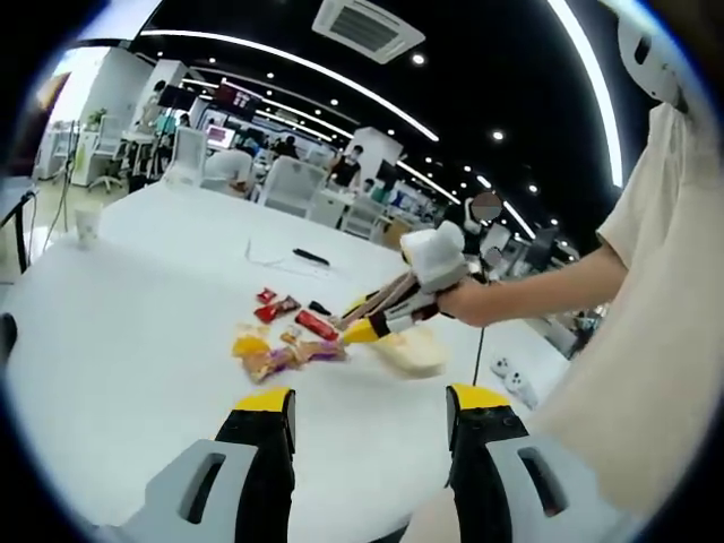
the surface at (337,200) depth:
290.0cm
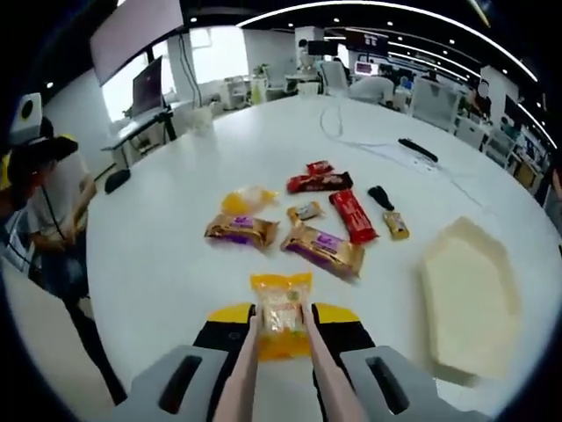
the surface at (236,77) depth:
353.0cm
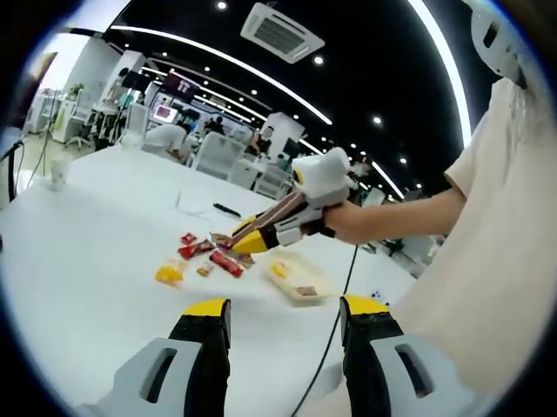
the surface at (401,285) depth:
94.2cm
